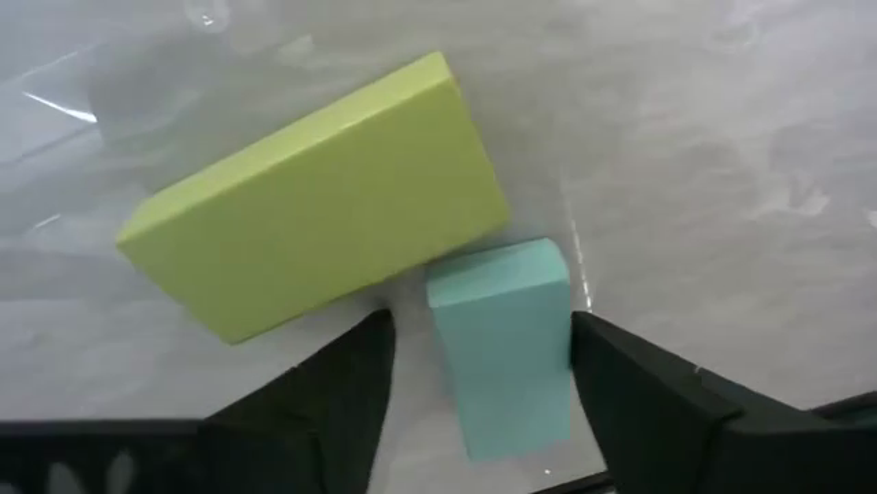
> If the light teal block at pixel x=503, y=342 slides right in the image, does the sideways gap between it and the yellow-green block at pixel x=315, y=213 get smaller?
no
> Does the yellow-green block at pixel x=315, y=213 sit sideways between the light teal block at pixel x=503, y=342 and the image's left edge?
yes
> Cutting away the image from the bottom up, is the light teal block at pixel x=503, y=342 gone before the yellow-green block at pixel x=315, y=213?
yes
